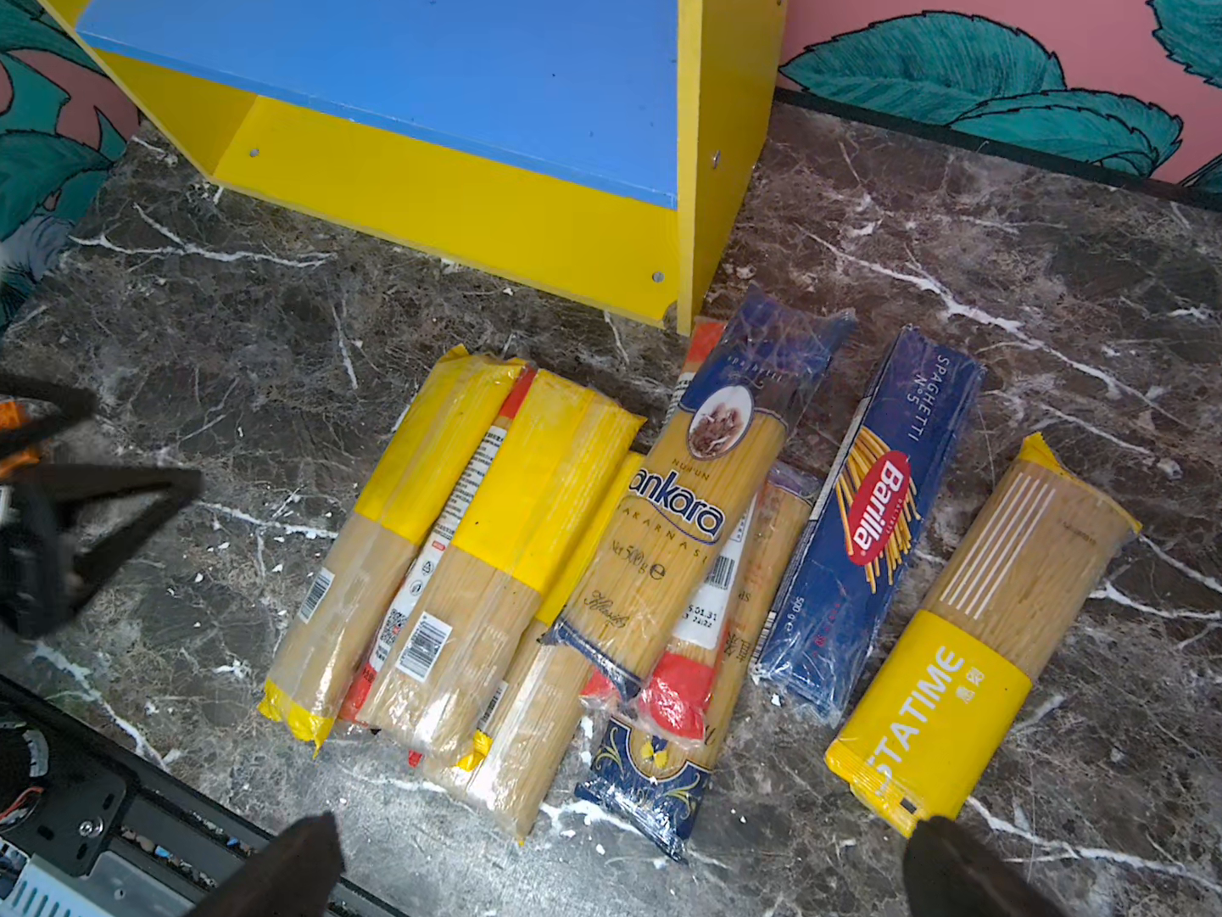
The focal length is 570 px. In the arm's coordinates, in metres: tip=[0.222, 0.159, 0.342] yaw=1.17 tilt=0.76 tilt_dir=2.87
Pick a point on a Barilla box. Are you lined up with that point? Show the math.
Barilla box: at (911, 421)
Where the gripper would land if it went straight down: (667, 740)
Gap right in the image ≈ 0.179 m
Gap up in the image ≈ 0.201 m
Image right, in the arm's axes = (cos(yaw), sin(yaw)) = (cos(1.17), sin(1.17)) = (0.390, 0.921)
Image up, in the arm's axes = (-sin(yaw), cos(yaw)) = (-0.921, 0.390)
Move = gap right × image right + gap up × image up = 0.179 × (0.390, 0.921) + 0.201 × (-0.921, 0.390) = (-0.115, 0.243) m
Target = tip + move = (0.222, 0.159) + (-0.115, 0.243) = (0.107, 0.402) m
Distance to move = √((-0.115)² + 0.243²) = 0.269 m
Lined up (within 0.02 m)? 0.269 ≥ 0.02, so no
